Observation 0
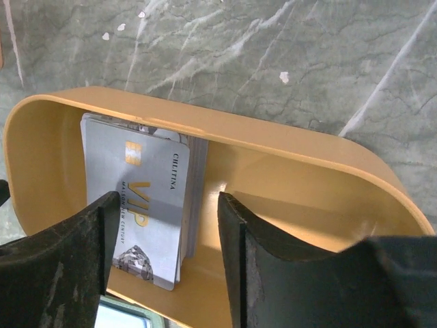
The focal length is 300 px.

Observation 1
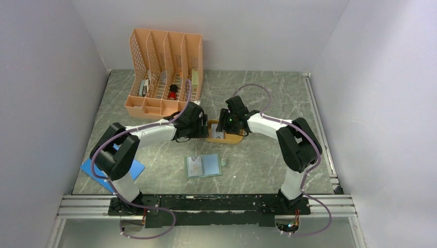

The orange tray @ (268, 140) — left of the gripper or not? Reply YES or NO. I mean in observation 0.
NO
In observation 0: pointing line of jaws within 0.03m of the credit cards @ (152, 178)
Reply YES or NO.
YES
